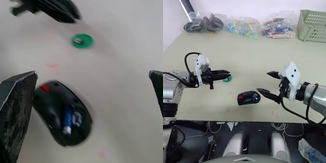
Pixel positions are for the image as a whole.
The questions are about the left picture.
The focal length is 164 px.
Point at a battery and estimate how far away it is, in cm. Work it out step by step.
Pixel: (67, 120)
Endpoints: (66, 134), (69, 107)
Size in the image = √((69 - 66)² + (134 - 107)²) = 27 px
Real size ≈ 3.4 cm
Depth = focal length × real size / size in the image = 164 × 3.4 / 27 = 20.7 cm
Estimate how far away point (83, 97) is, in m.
0.266
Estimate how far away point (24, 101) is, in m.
0.079
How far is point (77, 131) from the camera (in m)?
0.210
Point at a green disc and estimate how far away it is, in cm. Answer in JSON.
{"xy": [81, 40], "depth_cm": 35.1}
